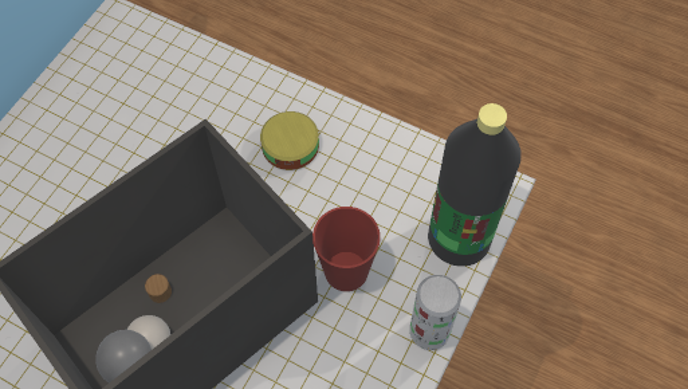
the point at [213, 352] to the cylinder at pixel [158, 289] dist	0.162 metres
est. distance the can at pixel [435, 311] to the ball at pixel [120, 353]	0.371 metres
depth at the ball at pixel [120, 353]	0.995 metres
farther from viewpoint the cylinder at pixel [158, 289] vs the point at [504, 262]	The point at [504, 262]
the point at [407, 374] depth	1.096 metres
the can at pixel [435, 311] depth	0.994 metres
